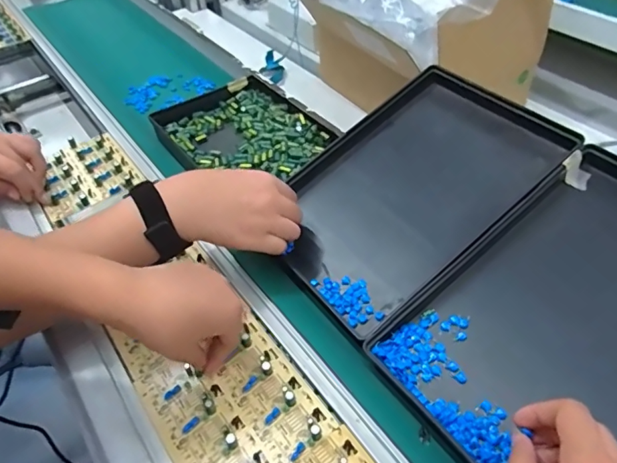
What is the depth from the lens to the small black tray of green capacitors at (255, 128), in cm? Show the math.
Edge pixels: (149, 116), (337, 137)
Real size across the line of sight ≈ 24.3 cm
Apparent size = √((337 − 149)² + (137 − 116)²) = 189 px
Focal length ≈ 480 px
Depth = focal length × real size / apparent size = 480 × 24.3 / 189 = 61.7 cm
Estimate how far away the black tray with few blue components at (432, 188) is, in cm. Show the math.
Edge pixels: (305, 286), (507, 100)
Real size across the line of sight ≈ 27.9 cm
Apparent size = √((507 − 305)² + (286 − 100)²) = 275 px
Depth = focal length × real size / apparent size = 480 × 27.9 / 275 = 48.7 cm
